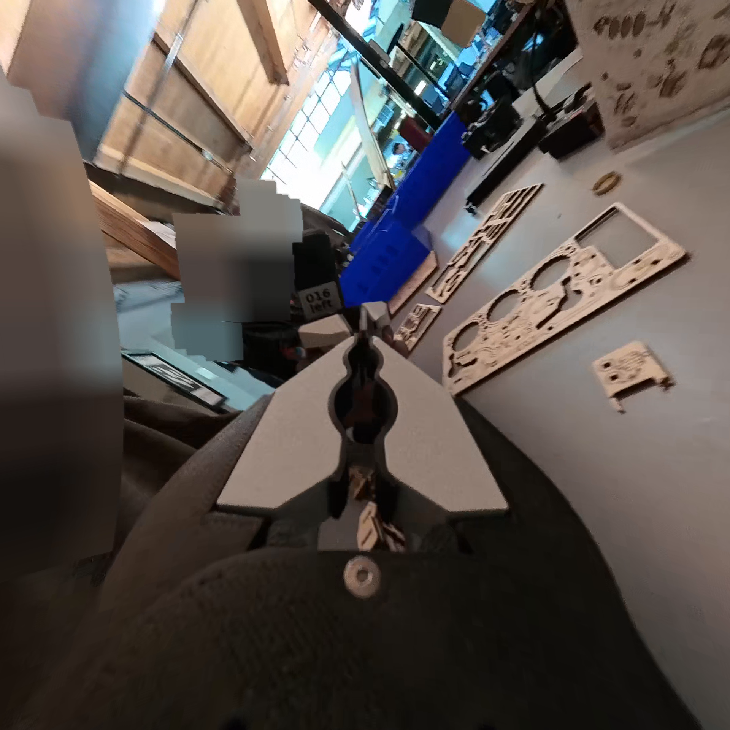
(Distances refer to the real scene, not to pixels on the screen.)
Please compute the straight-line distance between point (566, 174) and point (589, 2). 128 millimetres
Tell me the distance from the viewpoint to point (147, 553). 56 millimetres
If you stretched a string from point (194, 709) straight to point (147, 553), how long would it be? 28 millimetres
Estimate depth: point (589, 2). 203 millimetres
